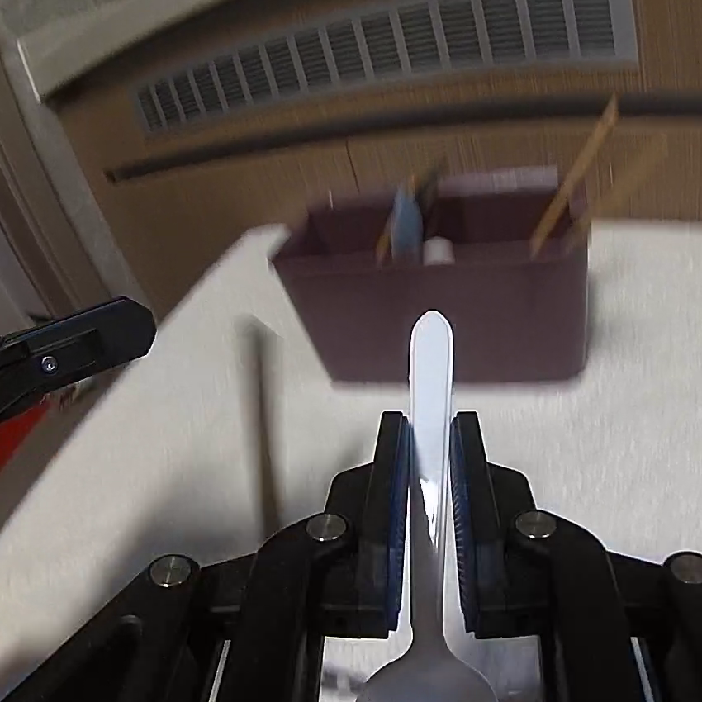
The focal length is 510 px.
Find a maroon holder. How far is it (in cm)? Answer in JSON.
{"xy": [514, 310], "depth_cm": 27.6}
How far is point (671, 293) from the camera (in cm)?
34.7
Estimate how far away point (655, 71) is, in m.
0.351
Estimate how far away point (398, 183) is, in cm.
50.5
